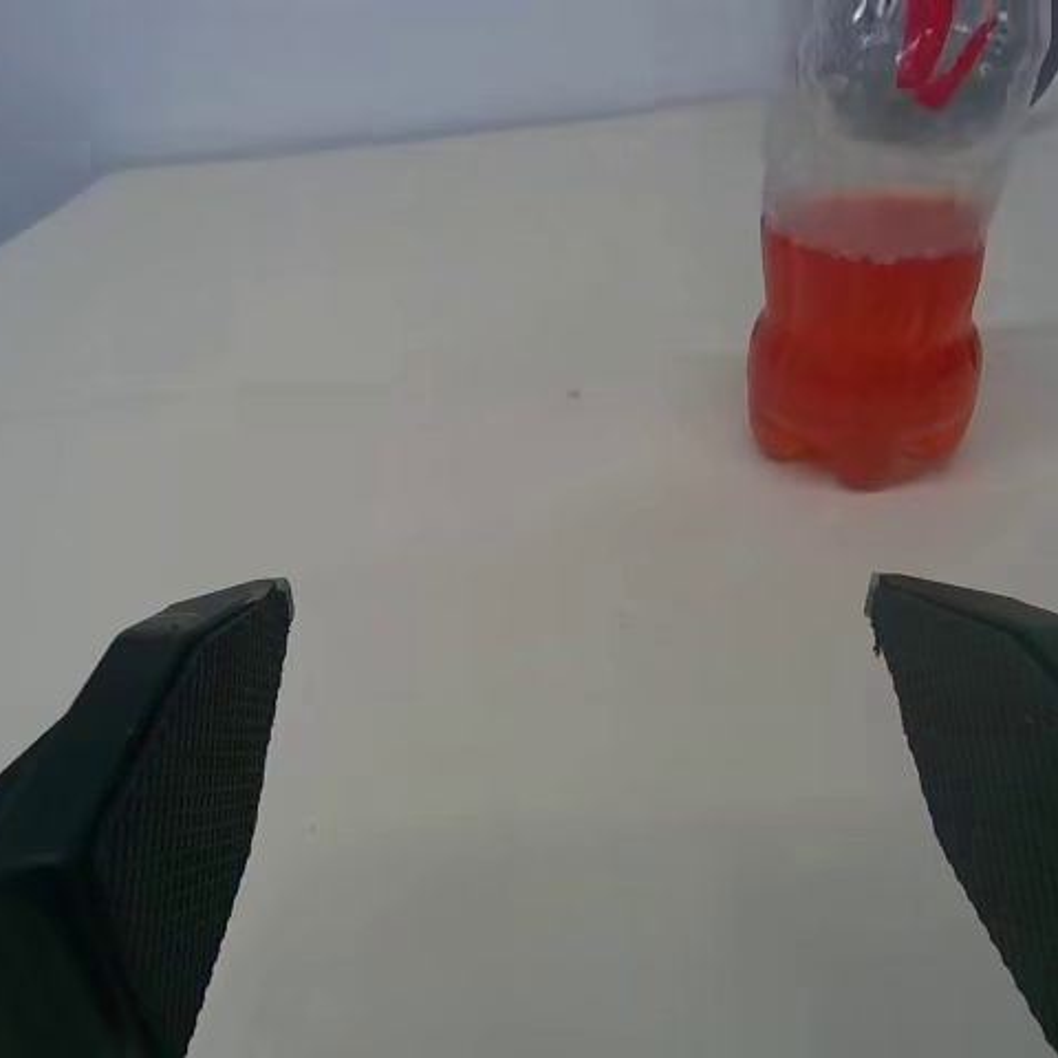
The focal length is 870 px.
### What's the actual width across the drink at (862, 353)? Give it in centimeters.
Around 5.5 centimeters, I'd say.

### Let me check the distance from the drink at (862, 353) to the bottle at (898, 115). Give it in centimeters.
About 5.4 centimeters.

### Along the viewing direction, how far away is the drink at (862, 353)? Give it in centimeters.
Close to 20.8 centimeters.

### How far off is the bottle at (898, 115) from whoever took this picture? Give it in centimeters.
17.5 centimeters.

